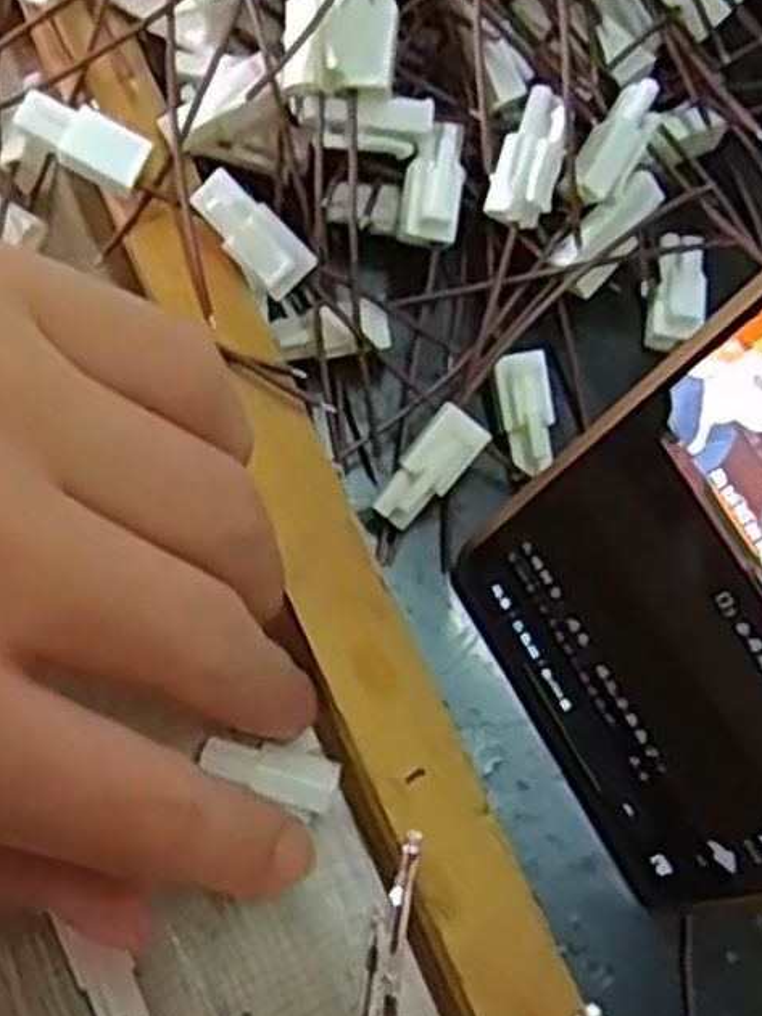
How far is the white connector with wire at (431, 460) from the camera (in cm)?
22.5
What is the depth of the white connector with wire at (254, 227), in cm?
21.8
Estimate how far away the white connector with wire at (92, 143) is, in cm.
21.9
